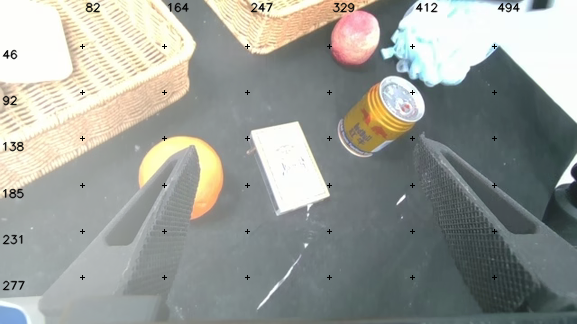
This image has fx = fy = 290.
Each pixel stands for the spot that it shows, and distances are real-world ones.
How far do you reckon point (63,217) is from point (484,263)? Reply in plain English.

A straight line from point (63,217) to point (484,263) would be 11.8 inches long.

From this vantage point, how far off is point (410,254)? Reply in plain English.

Looking through the camera, point (410,254) is about 13.8 inches away.

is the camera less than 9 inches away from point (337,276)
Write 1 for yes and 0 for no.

0

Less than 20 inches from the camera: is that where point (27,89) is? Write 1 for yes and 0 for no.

1

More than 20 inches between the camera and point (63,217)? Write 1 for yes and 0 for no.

0

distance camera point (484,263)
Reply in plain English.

The range from the camera to point (484,263) is 3.2 inches.

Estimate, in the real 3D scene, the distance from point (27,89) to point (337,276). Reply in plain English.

Going straight from point (27,89) to point (337,276) covers 14.2 inches.

